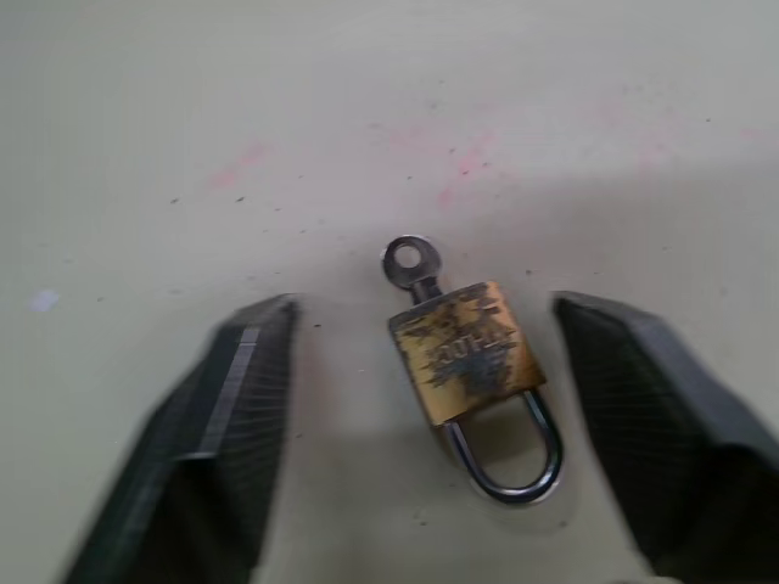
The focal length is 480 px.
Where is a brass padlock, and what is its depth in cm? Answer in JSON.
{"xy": [460, 343], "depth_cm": 9.3}
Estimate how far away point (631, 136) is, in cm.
13.0
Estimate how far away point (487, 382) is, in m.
0.090
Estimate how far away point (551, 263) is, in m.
0.115
